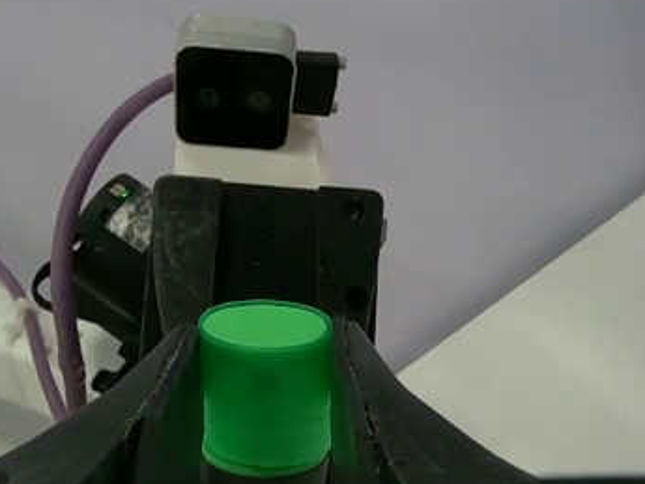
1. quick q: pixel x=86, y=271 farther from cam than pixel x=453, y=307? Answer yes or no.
No
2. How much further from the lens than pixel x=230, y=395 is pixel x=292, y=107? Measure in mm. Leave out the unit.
141
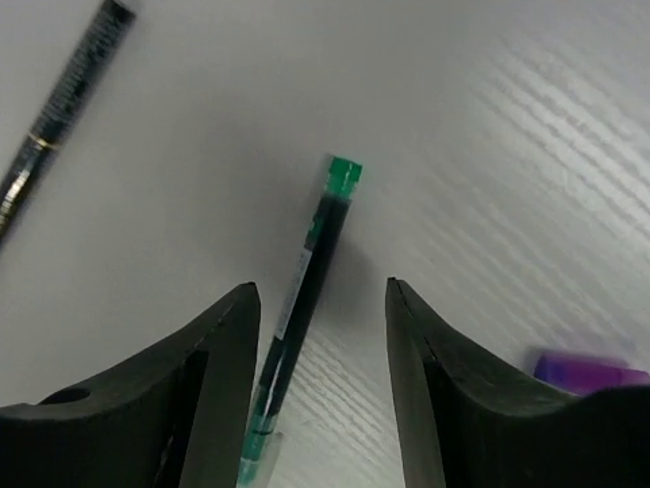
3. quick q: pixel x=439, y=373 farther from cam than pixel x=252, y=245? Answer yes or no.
No
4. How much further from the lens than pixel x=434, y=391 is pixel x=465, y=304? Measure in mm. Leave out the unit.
92
